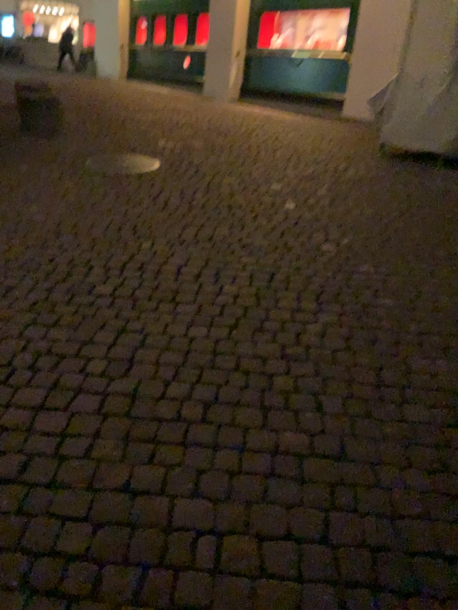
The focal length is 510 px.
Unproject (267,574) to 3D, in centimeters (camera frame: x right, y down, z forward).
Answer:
(10, 69, 128)

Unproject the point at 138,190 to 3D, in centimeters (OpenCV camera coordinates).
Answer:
(-76, -91, 432)

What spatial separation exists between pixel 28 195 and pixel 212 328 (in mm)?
2321

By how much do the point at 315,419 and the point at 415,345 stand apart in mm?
722

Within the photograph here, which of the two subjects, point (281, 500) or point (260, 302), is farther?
point (260, 302)

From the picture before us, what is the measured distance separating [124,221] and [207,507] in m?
2.54

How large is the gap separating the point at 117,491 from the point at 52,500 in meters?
0.19

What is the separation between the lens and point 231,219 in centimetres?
376

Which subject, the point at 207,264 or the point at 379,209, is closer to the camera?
the point at 207,264

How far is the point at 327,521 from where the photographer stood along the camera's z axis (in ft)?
4.67

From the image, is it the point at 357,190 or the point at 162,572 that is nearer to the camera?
the point at 162,572

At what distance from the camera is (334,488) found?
158 cm

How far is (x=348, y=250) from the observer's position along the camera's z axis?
3.36 meters

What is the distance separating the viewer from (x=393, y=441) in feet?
5.85

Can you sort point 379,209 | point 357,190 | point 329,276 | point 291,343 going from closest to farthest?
point 291,343
point 329,276
point 379,209
point 357,190

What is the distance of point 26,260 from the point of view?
10.0 ft

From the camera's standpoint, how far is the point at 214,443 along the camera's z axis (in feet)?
5.66

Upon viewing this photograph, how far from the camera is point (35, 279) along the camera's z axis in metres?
2.81

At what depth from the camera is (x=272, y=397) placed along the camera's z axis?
1.95 m

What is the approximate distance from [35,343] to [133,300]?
1.85 ft

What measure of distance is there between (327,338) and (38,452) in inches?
51.4

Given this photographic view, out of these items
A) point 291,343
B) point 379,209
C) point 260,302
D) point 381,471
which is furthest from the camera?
point 379,209

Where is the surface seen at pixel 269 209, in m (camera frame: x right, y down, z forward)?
(0.32, -0.68, 3.93)
